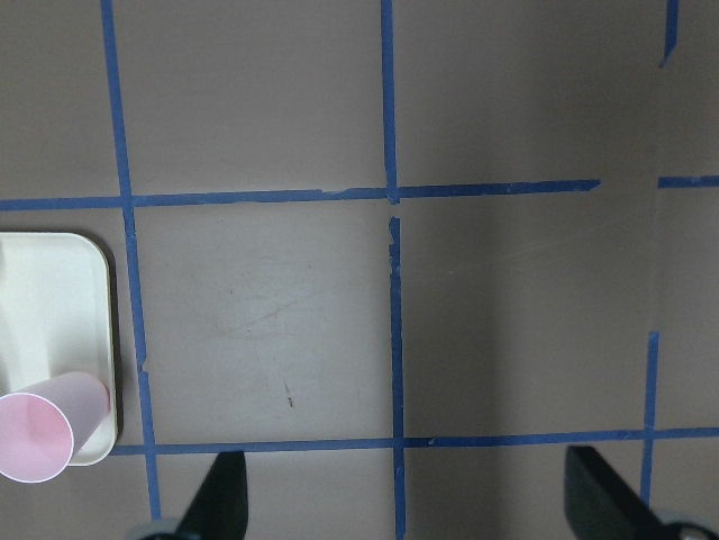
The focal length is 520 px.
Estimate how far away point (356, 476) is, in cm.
51.4
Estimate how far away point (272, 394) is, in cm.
50.2
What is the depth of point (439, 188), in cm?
47.2
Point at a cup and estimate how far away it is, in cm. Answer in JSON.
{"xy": [34, 439], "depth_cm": 46.1}
